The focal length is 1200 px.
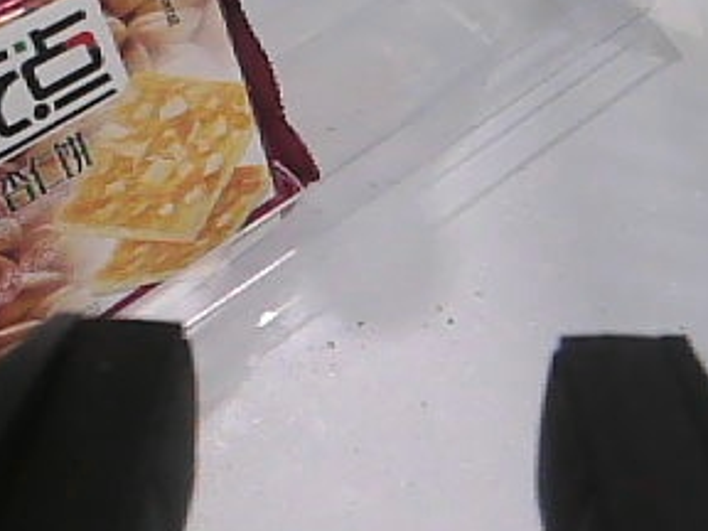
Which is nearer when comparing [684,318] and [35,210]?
[35,210]

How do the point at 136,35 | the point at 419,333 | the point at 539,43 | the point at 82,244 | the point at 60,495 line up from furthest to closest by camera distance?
the point at 539,43
the point at 419,333
the point at 82,244
the point at 136,35
the point at 60,495

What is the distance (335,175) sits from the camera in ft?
1.442

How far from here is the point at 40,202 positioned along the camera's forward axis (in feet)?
1.122

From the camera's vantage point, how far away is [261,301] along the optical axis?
41.2 cm

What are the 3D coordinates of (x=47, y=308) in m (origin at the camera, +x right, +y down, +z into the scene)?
(-0.090, 0.012, 0.362)

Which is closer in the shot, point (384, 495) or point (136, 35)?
point (136, 35)

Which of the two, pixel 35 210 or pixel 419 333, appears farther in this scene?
pixel 419 333

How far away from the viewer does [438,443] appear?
386mm

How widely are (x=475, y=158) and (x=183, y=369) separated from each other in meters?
0.338

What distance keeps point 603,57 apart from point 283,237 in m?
0.151

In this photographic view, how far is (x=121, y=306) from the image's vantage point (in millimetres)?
382

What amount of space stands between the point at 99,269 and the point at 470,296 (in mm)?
126

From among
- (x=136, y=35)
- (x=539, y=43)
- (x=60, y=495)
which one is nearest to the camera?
(x=60, y=495)

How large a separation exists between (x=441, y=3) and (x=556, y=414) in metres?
0.395

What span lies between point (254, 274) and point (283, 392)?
44mm

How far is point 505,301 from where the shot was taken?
41.3 cm

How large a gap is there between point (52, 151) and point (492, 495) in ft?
0.548

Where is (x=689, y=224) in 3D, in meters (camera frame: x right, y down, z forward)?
(0.120, -0.015, 0.430)

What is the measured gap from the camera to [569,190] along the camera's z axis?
43.8 centimetres

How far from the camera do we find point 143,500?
0.097 meters

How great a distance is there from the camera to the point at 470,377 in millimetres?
398

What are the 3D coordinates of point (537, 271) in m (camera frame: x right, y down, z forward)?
(0.064, 0.002, 0.420)
